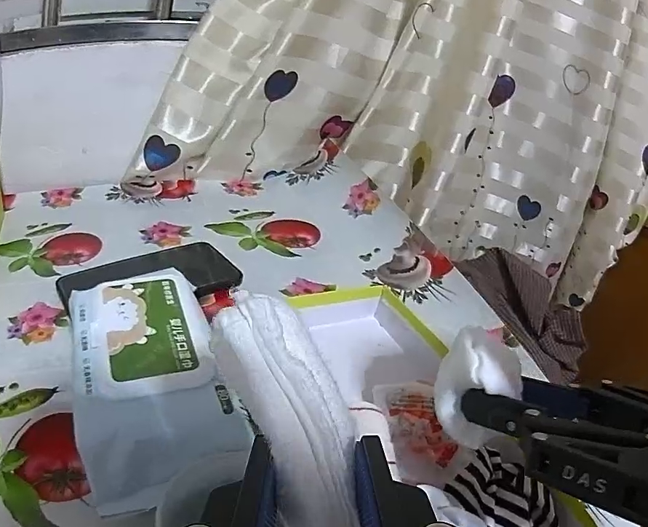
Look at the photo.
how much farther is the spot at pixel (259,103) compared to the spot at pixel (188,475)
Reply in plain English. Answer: The spot at pixel (259,103) is farther by 34.6 cm.
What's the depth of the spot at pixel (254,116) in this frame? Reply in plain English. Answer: It's about 53.2 cm away.
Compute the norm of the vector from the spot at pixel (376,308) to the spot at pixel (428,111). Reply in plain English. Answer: Estimated: 38.2 cm.
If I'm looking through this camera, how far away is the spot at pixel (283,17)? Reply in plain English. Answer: Looks like 47.1 cm.
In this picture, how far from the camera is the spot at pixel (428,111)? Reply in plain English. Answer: It's 63.9 cm away.
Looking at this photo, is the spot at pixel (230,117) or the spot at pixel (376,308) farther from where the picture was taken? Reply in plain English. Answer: The spot at pixel (230,117) is further.
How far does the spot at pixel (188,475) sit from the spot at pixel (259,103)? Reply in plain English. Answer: About 44.9 cm apart.
